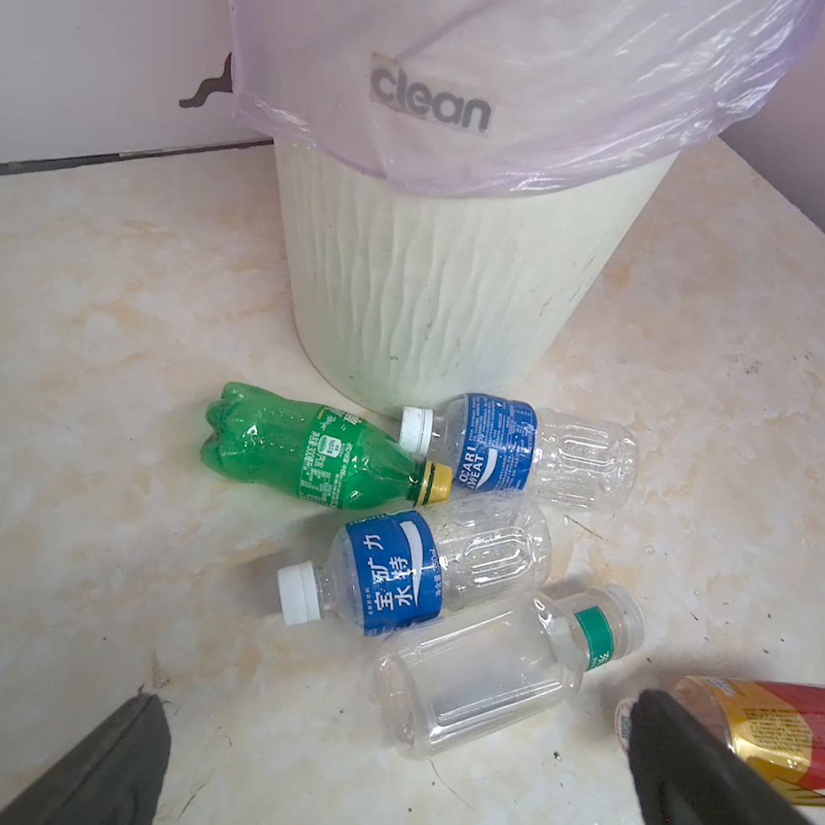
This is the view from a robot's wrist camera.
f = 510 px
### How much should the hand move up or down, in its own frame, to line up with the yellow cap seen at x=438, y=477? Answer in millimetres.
You'd move 82 mm down.

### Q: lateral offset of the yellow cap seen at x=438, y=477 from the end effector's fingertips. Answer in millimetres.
Approximately 33 mm to the right.

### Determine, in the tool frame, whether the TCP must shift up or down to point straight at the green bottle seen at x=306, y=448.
Move down.

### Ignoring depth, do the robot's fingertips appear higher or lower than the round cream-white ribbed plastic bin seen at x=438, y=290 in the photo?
In the photo, the robot's fingertips appear lower than the round cream-white ribbed plastic bin seen at x=438, y=290.

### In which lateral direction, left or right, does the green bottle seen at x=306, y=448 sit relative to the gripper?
The green bottle seen at x=306, y=448? left.

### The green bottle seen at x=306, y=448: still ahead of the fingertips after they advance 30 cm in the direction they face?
No

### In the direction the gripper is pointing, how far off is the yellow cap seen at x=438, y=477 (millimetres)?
Close to 222 mm.

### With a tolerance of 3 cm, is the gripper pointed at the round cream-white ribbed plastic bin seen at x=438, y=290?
No

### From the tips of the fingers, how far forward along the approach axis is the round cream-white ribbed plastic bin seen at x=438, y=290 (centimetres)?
22.0 cm.

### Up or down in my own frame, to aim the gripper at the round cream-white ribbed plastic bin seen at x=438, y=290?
The gripper should go up.

